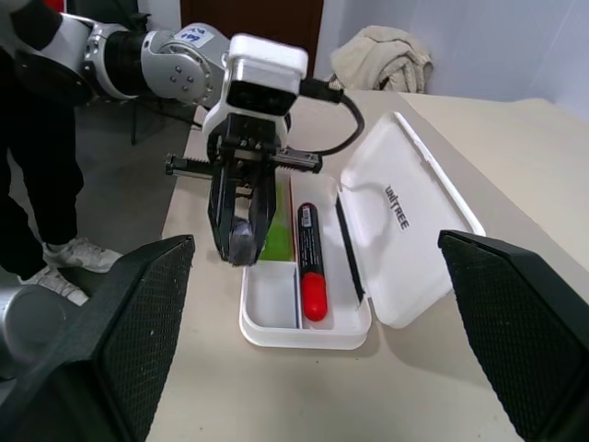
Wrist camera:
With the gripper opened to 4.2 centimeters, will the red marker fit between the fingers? Yes.
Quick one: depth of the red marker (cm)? Somewhere near 25.9 centimeters.
